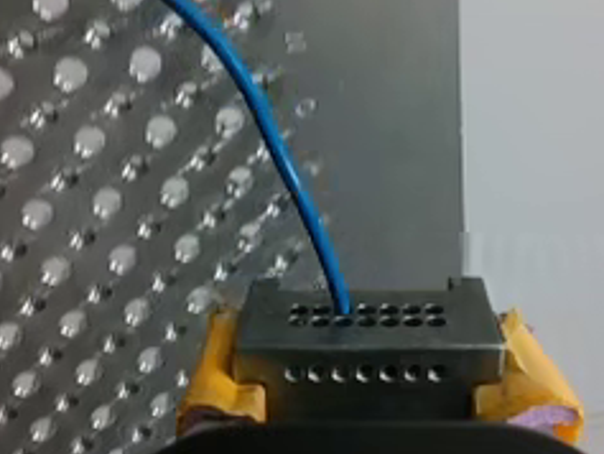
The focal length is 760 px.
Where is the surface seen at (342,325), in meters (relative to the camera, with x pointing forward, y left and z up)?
(0.126, -0.007, -0.016)

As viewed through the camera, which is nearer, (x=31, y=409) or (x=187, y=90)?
(x=187, y=90)

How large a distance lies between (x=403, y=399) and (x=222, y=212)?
5.17 inches

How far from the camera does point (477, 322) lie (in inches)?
4.87

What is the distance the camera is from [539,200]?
1.197 feet

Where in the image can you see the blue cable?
(243, 85)

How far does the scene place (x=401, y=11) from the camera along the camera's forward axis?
0.730ft

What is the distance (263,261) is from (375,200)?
0.04 meters

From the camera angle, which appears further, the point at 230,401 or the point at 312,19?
the point at 312,19

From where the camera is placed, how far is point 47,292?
0.24 m

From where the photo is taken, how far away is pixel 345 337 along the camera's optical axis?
0.397ft

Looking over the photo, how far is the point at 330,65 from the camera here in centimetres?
22.6

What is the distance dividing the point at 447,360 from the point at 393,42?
0.431 feet

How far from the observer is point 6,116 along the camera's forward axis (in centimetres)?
21.9

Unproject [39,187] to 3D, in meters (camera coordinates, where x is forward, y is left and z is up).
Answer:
(0.230, 0.076, 0.011)

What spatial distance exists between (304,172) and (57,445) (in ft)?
0.43

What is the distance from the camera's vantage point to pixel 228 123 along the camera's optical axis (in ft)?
0.75

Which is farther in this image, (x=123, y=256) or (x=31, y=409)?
(x=31, y=409)
